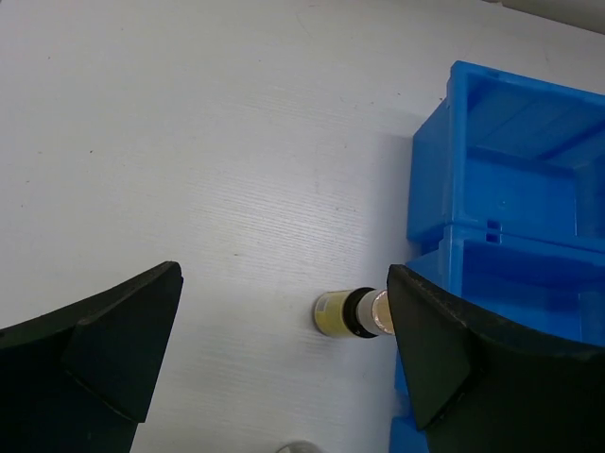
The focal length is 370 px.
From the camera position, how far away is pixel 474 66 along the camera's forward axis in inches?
12.79

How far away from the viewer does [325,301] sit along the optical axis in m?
0.33

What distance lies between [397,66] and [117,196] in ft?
1.16

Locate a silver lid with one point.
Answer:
(301, 446)

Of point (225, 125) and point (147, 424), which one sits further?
point (225, 125)

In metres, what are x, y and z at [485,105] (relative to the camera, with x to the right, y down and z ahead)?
(0.186, -0.123, 0.361)

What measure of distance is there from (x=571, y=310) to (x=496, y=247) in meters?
0.20

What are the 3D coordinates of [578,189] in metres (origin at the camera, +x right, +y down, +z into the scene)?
(0.335, -0.049, 0.435)

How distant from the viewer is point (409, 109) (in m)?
0.44

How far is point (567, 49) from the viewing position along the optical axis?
493mm

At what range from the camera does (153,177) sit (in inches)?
14.80

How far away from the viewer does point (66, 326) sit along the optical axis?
8.3cm

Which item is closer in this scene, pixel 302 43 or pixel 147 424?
pixel 147 424

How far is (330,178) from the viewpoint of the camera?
40.3cm

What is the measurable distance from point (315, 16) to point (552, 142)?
0.31 metres

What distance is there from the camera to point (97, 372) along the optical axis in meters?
0.09

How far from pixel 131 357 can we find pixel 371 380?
301 mm
